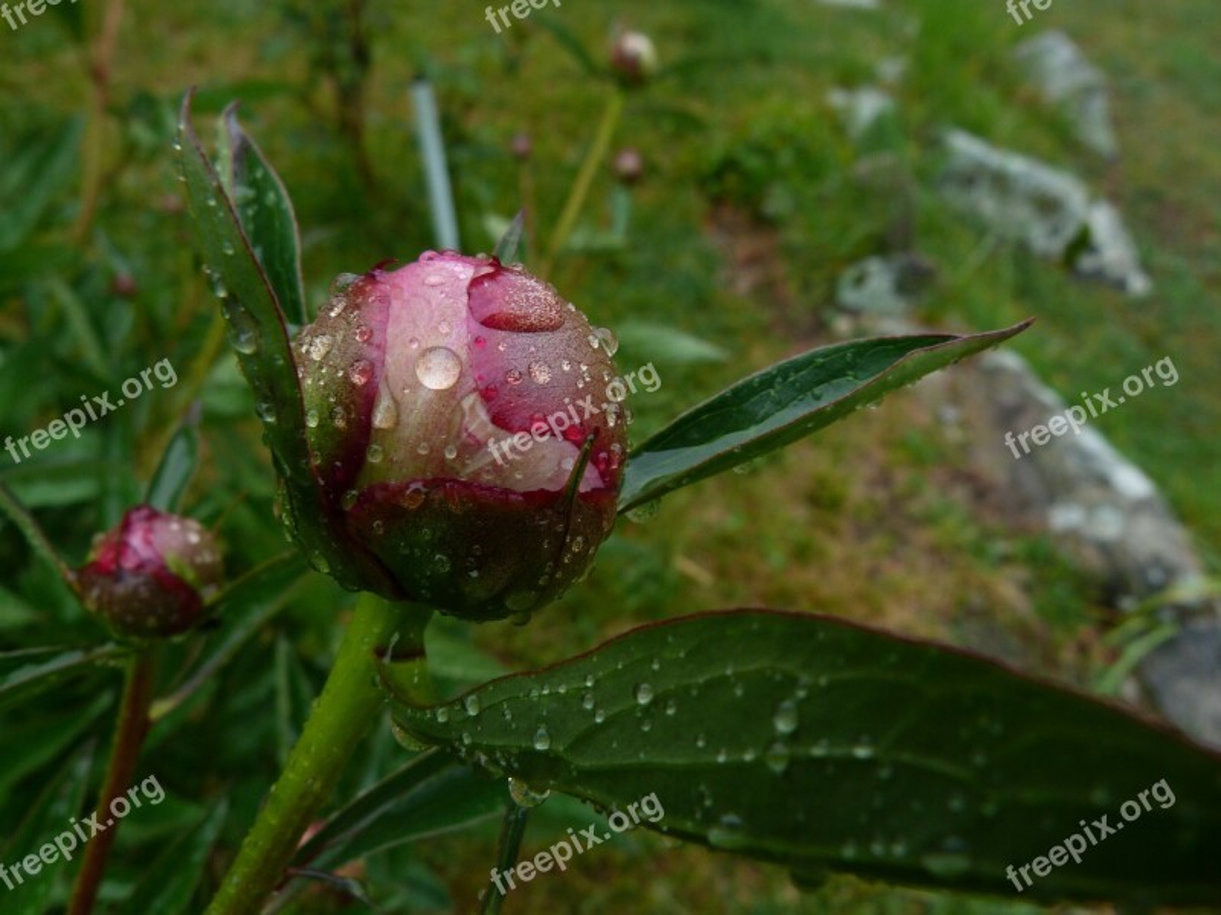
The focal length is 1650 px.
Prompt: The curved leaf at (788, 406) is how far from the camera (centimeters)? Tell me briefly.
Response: The curved leaf at (788, 406) lies at roughly 20.6 centimeters from the camera.

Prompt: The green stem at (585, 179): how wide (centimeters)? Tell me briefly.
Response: The span of the green stem at (585, 179) from edge to edge is 0.5 centimeters.

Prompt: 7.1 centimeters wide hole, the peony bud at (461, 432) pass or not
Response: Yes

